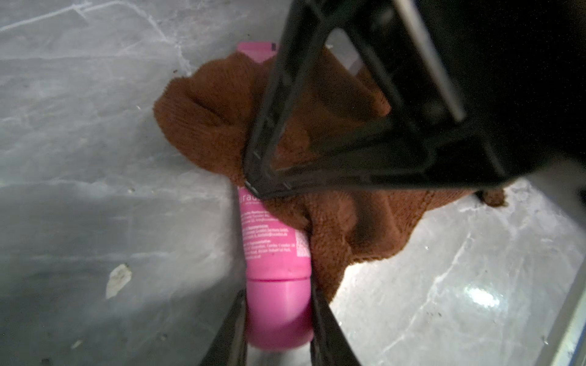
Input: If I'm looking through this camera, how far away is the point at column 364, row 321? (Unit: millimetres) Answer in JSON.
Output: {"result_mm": 111}
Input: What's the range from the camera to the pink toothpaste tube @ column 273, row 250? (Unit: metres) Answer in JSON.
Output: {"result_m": 0.086}
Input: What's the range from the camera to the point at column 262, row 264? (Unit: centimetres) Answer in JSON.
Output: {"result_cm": 8.5}
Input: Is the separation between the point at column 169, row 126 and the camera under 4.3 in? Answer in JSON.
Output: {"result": true}
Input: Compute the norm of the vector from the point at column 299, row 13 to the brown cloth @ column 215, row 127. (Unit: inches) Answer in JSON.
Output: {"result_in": 2.0}
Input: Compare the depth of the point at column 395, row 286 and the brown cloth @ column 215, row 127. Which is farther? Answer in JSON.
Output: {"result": "point at column 395, row 286"}
